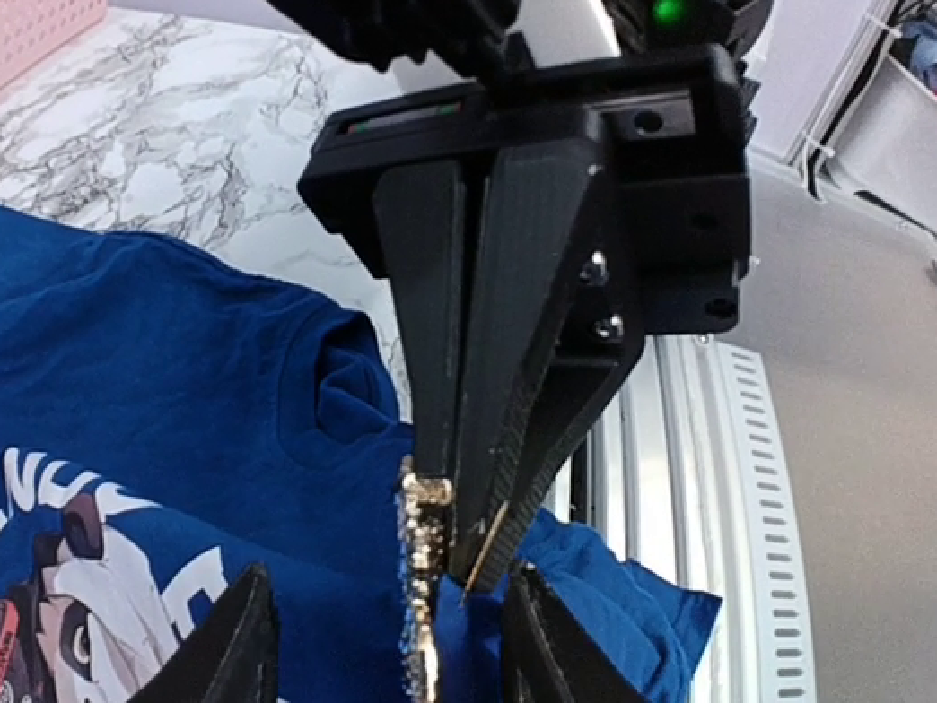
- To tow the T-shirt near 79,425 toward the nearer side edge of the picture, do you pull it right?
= no
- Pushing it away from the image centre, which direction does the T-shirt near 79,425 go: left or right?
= left
